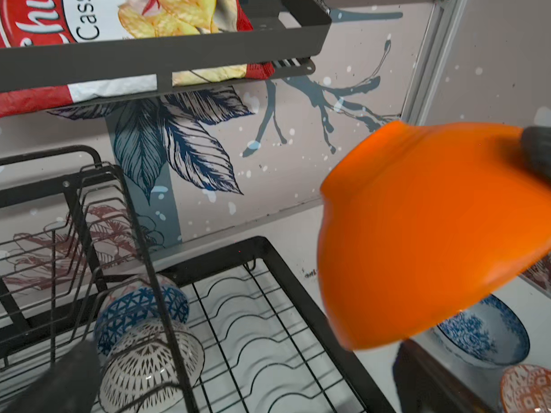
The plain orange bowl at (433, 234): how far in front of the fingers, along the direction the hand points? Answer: 0.4 inches
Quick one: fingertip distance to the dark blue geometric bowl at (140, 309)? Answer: 11.6 inches
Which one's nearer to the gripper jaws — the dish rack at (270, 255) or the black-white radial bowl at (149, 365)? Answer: the black-white radial bowl
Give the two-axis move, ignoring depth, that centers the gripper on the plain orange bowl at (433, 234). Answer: 2.2 inches right / 1.4 inches up
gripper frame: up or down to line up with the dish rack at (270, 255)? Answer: down
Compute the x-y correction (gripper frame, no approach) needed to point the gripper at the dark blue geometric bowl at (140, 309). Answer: 4.5 inches left / 7.6 inches down
